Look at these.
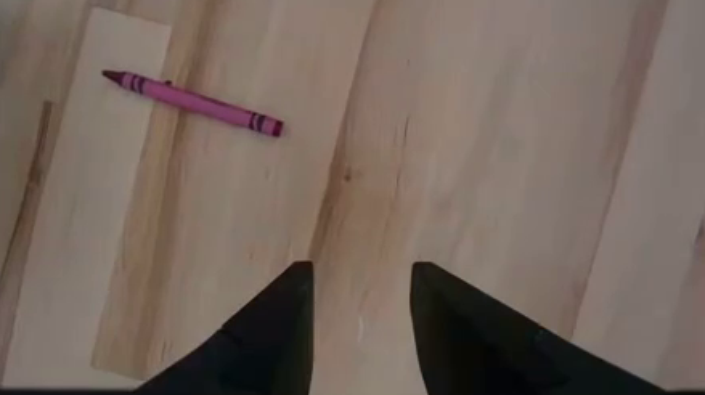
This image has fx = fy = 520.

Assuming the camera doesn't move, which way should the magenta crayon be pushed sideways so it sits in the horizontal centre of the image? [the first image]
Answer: Right
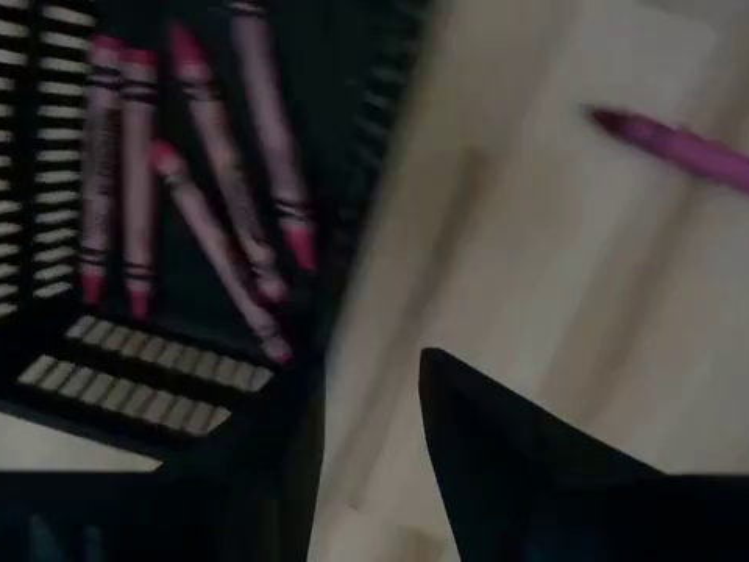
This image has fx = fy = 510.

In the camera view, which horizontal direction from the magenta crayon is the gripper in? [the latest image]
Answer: Left
